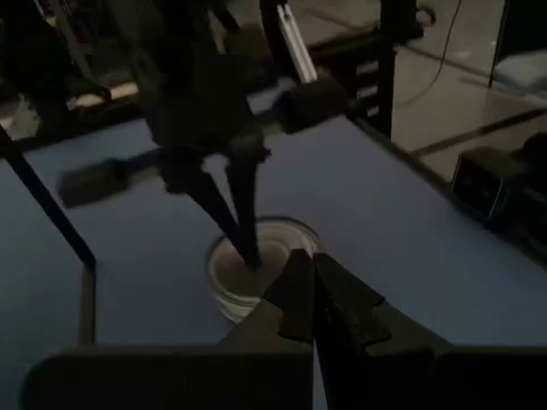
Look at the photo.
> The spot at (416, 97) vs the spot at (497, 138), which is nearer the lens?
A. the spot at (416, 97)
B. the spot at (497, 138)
B
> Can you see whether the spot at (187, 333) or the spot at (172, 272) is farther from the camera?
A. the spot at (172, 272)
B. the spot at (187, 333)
A
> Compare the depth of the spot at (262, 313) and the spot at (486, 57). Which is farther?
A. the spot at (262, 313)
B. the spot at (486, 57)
B
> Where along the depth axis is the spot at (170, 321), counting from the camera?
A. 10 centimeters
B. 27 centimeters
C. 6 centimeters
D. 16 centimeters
B
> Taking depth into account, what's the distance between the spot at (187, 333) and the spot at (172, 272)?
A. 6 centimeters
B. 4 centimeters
A
